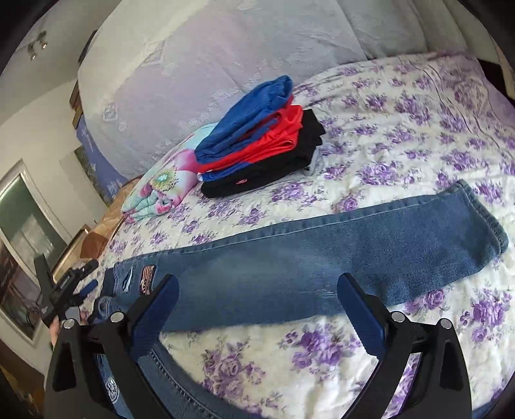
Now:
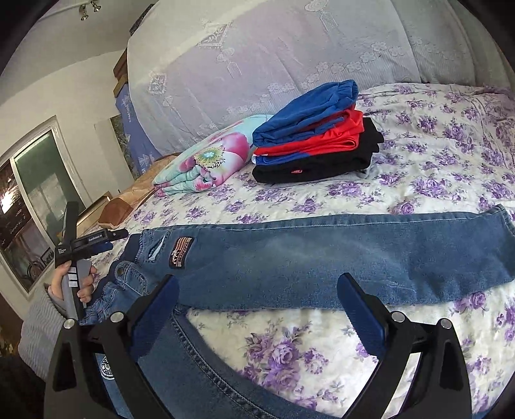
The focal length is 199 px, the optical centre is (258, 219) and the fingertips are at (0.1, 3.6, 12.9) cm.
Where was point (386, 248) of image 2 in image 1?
[325, 253]
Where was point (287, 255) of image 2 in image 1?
[230, 274]
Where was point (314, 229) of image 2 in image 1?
[254, 243]
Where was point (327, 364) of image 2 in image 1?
[265, 376]
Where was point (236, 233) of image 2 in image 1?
[190, 256]
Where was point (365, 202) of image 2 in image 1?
[306, 204]
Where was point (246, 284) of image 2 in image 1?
[201, 305]
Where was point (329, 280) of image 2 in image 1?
[271, 295]
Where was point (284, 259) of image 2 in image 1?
[228, 279]
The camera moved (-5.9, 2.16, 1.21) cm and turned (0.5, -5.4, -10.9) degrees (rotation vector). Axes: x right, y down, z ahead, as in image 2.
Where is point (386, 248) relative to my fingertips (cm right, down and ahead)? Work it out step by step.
In image 1: (325, 253)
Lens distortion: too large to triangulate
Depth by eye ~ 18.3 cm
Right of the camera ~ 14.0 cm
Down from the camera ~ 3.1 cm
From the fingertips = (right, down, depth) - fingertips = (14.0, 3.1, 18.3) - (0.1, 3.6, 12.9) = (13.9, -0.5, 5.4) cm
Between the fingers? no
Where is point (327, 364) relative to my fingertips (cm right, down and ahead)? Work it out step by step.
In image 1: (265, 376)
Lens distortion: too large to triangulate
Depth by eye ~ 11.6 cm
Right of the camera ~ 5.3 cm
Down from the camera ~ 11.1 cm
From the fingertips = (right, down, depth) - fingertips = (5.3, 11.1, 11.6) - (0.1, 3.6, 12.9) = (5.2, 7.5, -1.3) cm
Between the fingers? no
